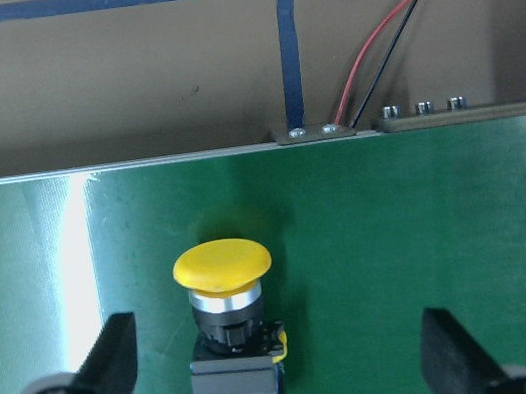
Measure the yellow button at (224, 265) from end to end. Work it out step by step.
True size ≈ 4.2 cm
Edges: (174, 273), (271, 259)
Size in the image = √((271 − 174)² + (273 − 259)²) = 98 px
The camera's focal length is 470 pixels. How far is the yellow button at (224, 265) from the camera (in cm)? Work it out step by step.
Depth = focal length × true size ÷ size in the image = 470 × 4.2 ÷ 98 = 20.1 cm
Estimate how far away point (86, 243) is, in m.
0.21
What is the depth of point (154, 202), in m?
0.21
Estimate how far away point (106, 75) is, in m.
0.27
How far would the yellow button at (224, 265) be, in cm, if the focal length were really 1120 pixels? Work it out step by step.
Depth = focal length × true size ÷ size in the image = 1120 × 4.2 ÷ 98 = 48.0 cm
